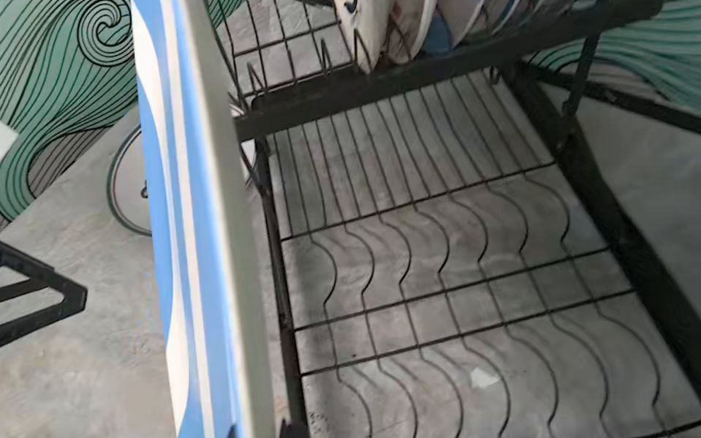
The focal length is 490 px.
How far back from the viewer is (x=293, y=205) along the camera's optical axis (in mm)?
530

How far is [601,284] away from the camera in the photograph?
44.6 centimetres

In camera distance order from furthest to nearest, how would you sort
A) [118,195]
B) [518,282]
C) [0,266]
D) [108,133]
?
[108,133] → [118,195] → [518,282] → [0,266]

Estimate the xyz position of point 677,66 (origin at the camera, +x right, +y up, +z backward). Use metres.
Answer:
(0.317, 0.146, -0.540)

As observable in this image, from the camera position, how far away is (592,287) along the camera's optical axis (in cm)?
44.6

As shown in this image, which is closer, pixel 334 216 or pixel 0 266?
pixel 0 266

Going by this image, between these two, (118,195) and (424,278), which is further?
(118,195)

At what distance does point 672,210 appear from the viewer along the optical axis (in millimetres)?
493

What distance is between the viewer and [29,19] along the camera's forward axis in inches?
21.59

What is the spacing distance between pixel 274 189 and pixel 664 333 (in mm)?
355

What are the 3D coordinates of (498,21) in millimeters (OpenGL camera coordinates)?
(78, 101, -276)

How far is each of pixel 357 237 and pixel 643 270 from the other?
22.7cm

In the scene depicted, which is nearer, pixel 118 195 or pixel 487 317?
pixel 487 317

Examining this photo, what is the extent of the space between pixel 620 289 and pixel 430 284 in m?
0.144

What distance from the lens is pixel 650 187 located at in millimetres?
506

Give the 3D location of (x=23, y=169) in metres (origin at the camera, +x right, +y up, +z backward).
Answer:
(-0.463, 0.064, -0.629)

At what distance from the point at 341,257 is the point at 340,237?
0.070ft

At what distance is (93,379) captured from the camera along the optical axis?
0.474 m

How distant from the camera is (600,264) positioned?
454 mm

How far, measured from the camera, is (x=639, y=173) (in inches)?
20.24

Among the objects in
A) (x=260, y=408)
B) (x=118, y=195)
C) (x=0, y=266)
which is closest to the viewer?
(x=260, y=408)

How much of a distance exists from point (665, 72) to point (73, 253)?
67.0cm

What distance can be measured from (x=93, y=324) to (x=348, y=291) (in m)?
0.275
